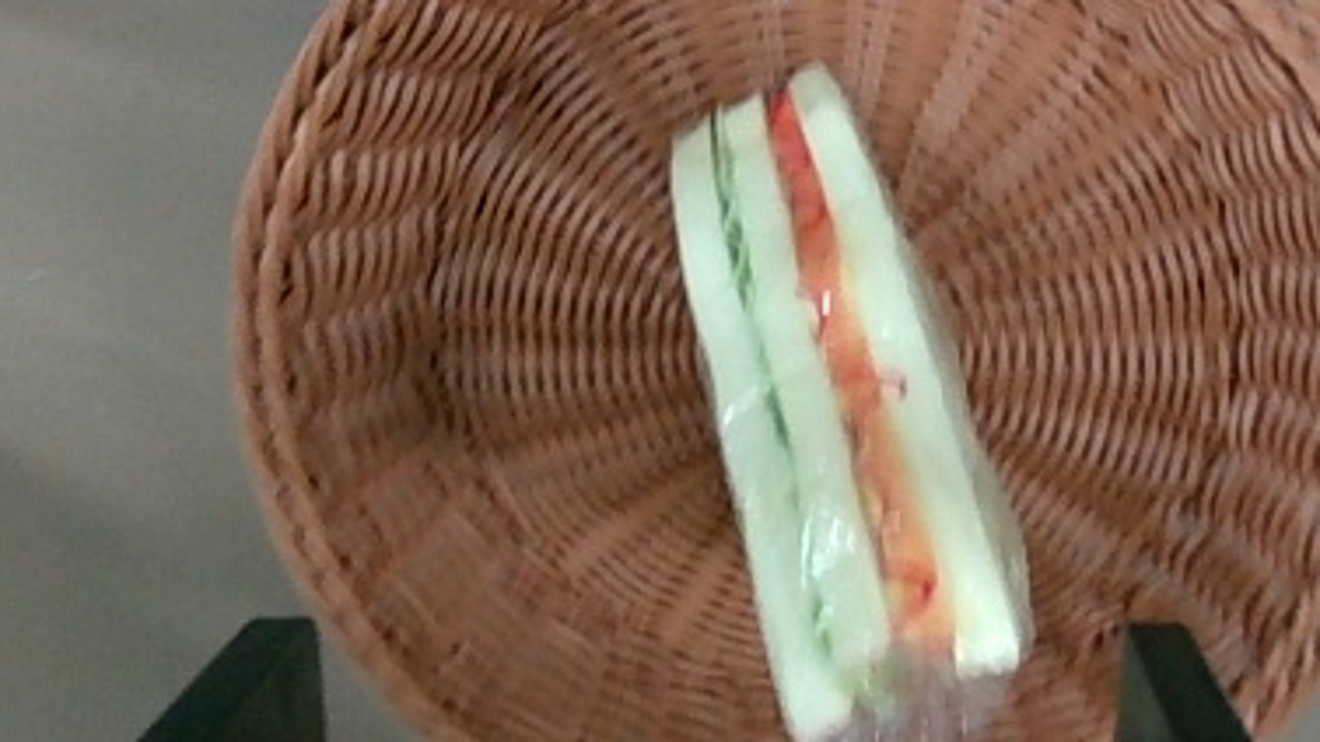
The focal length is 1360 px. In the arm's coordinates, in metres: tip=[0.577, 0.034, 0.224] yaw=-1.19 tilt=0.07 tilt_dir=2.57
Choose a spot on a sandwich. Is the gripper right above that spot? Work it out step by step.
Sandwich: pixel (842, 404)
Going straight down, the gripper lands at: (811, 313)
Gap right in the image ~ 0.008 m
Gap up in the image ~ -0.016 m
Image right, in the arm's axes = (cos(yaw), sin(yaw)) = (cos(-1.19), sin(-1.19)) = (0.372, -0.928)
Image up, in the arm's axes = (-sin(yaw), cos(yaw)) = (0.928, 0.372)
Move = gap right * image right + gap up * image up = 0.008 * (0.372, -0.928) + (-0.016) * (0.928, 0.372) = (-0.012, -0.013) m
Goal = tip + move = (0.577, 0.034) + (-0.012, -0.013) = (0.565, 0.021) m
Distance to move = sqrt((-0.012)**2 + (-0.013)**2) = 0.018 m
Lined up (within 0.02 m)? 0.018 < 0.02, so yes
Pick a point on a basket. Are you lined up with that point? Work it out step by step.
Basket: pixel (477, 404)
Going straight down, the gripper lands at: (811, 313)
Gap right in the image ~ -0.098 m
Gap up in the image ~ -0.047 m
Image right, in the arm's axes = (cos(yaw), sin(yaw)) = (cos(-1.19), sin(-1.19)) = (0.372, -0.928)
Image up, in the arm's axes = (-sin(yaw), cos(yaw)) = (0.928, 0.372)
Move = gap right * image right + gap up * image up = -0.098 * (0.372, -0.928) + (-0.047) * (0.928, 0.372) = (-0.080, 0.073) m
Goal = tip + move = (0.577, 0.034) + (-0.080, 0.073) = (0.497, 0.107) m
Distance to move = sqrt((-0.080)**2 + 0.073**2) = 0.108 m
Lined up (within 0.02 m)? 0.108 >= 0.02, so no
